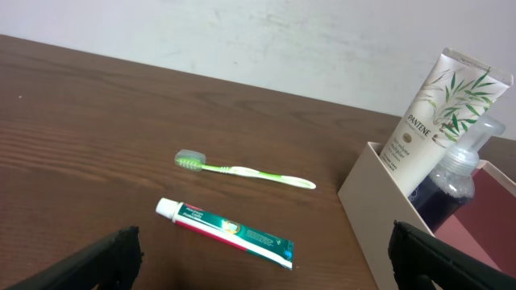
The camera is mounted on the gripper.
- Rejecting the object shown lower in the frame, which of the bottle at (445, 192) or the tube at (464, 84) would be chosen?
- the tube
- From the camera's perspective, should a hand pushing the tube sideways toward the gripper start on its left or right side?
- right
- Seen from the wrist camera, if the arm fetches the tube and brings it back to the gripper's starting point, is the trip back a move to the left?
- yes
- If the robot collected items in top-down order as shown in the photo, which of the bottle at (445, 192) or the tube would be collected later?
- the bottle
